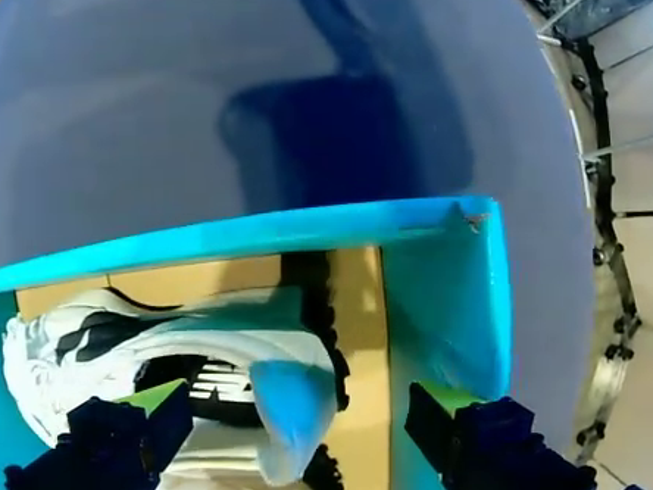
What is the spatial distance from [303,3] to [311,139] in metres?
0.142

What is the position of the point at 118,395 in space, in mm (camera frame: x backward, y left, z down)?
(-108, 95, 68)

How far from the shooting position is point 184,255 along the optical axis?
0.252 ft

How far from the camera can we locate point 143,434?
0.057 metres

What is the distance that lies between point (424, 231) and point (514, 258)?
0.625 ft

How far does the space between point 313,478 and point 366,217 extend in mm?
204

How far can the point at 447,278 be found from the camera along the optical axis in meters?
0.111

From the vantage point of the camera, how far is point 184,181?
0.700 ft

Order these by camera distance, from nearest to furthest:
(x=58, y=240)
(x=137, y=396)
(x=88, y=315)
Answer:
(x=137, y=396) < (x=88, y=315) < (x=58, y=240)

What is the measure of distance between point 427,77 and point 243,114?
0.153 meters

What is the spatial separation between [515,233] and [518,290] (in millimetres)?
49

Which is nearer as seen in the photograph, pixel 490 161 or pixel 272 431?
pixel 272 431

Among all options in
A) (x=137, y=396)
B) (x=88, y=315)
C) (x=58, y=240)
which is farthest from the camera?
(x=58, y=240)

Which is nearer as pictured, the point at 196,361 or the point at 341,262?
the point at 196,361

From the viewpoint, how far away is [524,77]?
0.231 metres

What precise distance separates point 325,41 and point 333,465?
349 millimetres

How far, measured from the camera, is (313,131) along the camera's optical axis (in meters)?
0.219

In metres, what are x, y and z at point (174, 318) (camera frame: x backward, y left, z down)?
(-0.156, 0.085, 0.040)

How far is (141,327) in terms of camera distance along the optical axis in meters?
0.143

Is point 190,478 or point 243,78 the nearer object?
point 190,478

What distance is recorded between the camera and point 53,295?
19.8 centimetres

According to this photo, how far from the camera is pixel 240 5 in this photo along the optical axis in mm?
215

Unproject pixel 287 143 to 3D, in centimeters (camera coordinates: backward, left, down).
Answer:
(-21.8, 2.7, -7.4)
